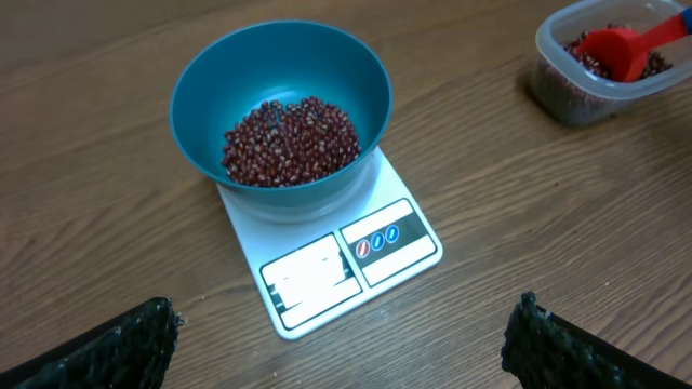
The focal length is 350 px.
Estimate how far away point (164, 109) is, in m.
0.397
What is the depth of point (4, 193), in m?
0.347
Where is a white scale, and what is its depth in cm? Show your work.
Pixel: (332, 253)
Opposite edges: (249, 265), (412, 197)
Size in pixels = sqrt((412 - 249)^2 + (265 - 197)^2) = 177 px
Physical size ≈ 15.1 cm
Depth = focal length * physical size / size in pixels = 350 * 15.1 / 177 = 29.9 cm
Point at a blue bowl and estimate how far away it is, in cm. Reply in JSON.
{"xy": [287, 61], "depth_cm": 32.7}
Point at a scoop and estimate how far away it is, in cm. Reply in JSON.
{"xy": [619, 47], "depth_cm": 33.8}
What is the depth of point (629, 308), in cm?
29.0
